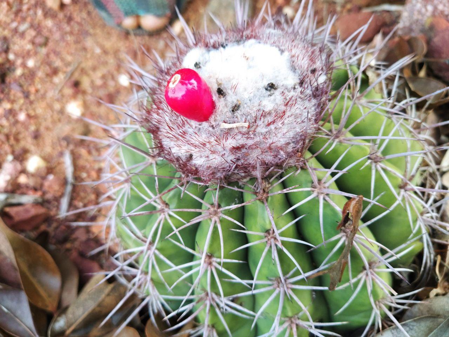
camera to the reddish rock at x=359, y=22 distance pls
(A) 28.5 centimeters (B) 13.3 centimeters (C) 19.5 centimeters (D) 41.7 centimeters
(D) 41.7 centimeters

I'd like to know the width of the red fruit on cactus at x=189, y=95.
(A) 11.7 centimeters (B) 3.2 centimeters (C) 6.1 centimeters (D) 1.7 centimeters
(D) 1.7 centimeters

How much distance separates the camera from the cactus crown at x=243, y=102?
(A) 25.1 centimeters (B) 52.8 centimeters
(A) 25.1 centimeters

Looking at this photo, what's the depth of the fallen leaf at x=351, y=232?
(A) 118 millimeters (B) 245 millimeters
(B) 245 millimeters

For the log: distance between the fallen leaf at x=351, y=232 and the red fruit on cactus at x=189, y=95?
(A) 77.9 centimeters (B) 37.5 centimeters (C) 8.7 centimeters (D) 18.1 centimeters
(C) 8.7 centimeters

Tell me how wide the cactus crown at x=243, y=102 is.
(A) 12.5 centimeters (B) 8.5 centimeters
(B) 8.5 centimeters

